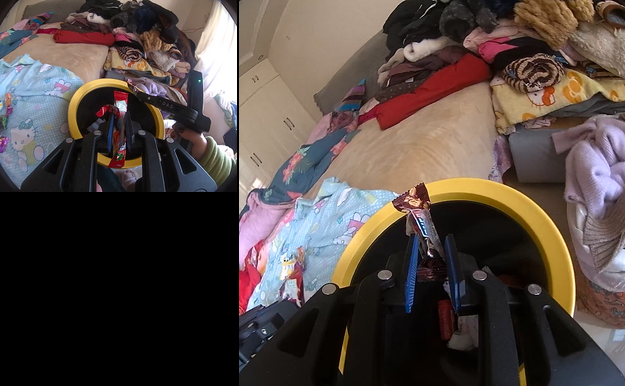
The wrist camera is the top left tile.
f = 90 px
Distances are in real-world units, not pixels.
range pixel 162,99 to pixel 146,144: 4.0 inches
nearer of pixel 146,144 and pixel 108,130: pixel 146,144
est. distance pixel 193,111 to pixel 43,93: 13.2 inches
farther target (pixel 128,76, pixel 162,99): pixel 128,76
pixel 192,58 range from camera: 25.5 inches
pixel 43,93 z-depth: 7.4 inches
